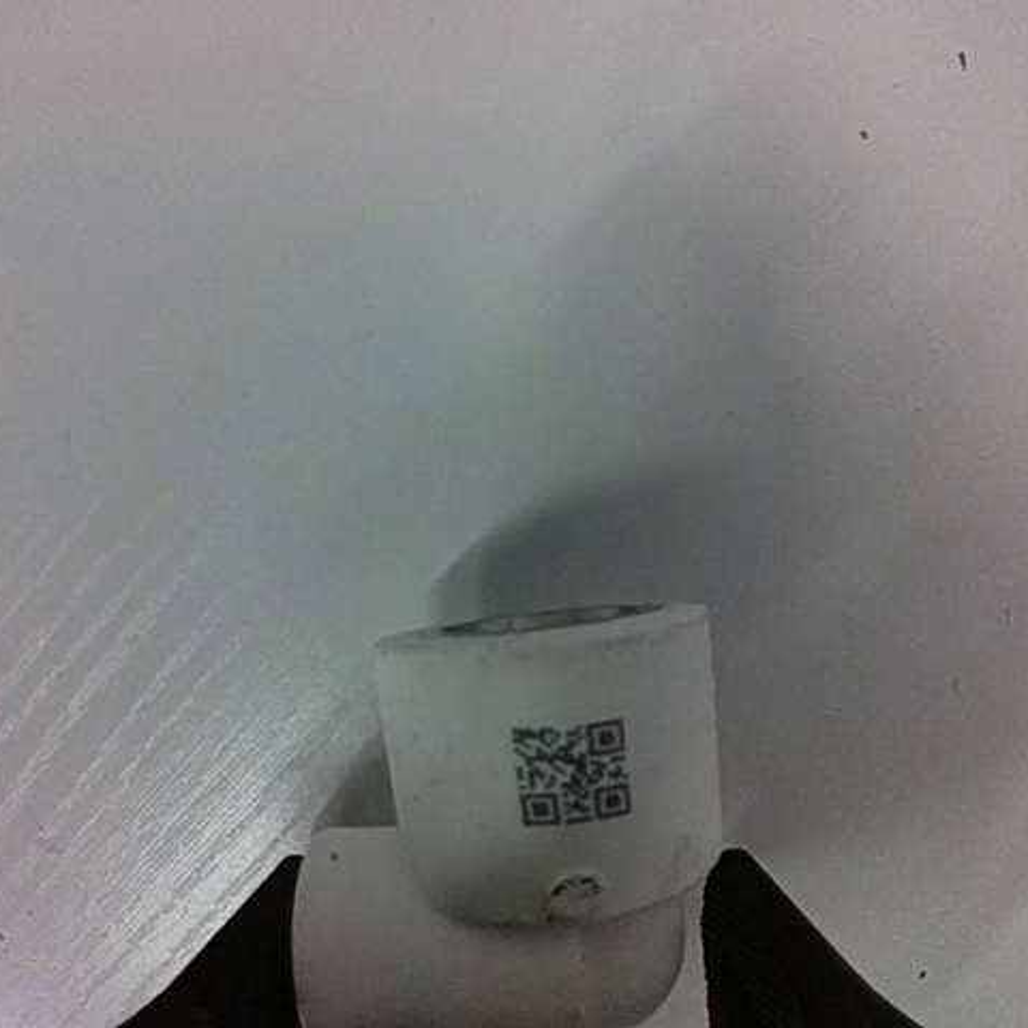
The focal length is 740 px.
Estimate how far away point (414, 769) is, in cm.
7.0
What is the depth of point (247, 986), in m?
0.063
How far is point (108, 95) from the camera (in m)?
0.108
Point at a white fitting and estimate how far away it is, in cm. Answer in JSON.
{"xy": [549, 737], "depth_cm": 6.5}
